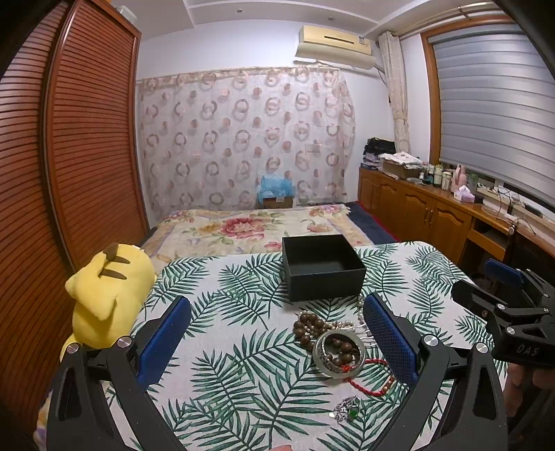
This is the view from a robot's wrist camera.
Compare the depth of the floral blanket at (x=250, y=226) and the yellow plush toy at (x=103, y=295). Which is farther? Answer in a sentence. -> Out of the floral blanket at (x=250, y=226) and the yellow plush toy at (x=103, y=295), the one further from the camera is the floral blanket.
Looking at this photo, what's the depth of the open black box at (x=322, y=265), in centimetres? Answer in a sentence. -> The estimated depth of the open black box at (x=322, y=265) from the camera is 43.0 cm.
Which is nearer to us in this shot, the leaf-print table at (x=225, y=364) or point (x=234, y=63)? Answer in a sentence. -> Comparing the leaf-print table at (x=225, y=364) with point (x=234, y=63), the nearer to the camera is the leaf-print table at (x=225, y=364).
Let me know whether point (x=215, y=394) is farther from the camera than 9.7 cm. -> yes
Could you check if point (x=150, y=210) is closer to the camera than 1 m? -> no
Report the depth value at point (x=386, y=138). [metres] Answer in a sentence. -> Relative to the camera, point (x=386, y=138) sits at a depth of 2.115 m.
